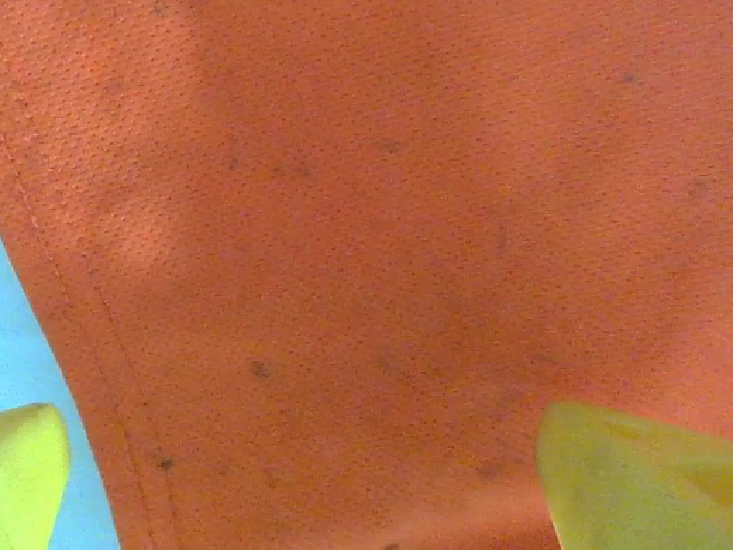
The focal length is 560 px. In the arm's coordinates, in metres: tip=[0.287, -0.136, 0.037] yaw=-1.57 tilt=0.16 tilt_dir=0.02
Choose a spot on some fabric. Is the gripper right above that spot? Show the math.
Fabric: at (375, 169)
Going straight down, the gripper lands at: (300, 379)
Error right in the image ≈ 0.014 m
Error up in the image ≈ 0.041 m
Image right, in the arm's axes = (cos(yaw), sin(yaw)) = (cos(-1.57), sin(-1.57)) = (0.001, -1.000)
Image up, in the arm's axes = (-sin(yaw), cos(yaw)) = (1.000, 0.001)
Move = error right × image right + error up × image up = 0.014 × (0.001, -1.000) + 0.041 × (1.000, 0.001) = (0.041, -0.014) m
Goal = tip + move = (0.287, -0.136) + (0.041, -0.014) = (0.328, -0.150) m
Length of the move = √(0.041² + (-0.014)²) = 0.043 m
Lined up (within 0.02 m)? 0.043 ≥ 0.02, so no
